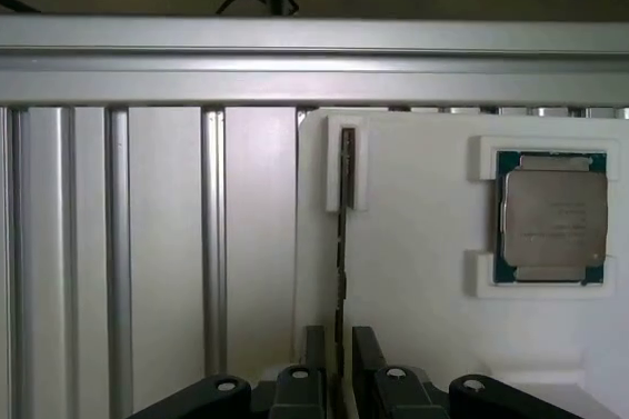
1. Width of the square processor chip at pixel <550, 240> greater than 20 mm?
Yes.
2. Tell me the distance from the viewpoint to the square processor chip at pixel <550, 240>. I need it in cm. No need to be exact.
17 cm, roughly.
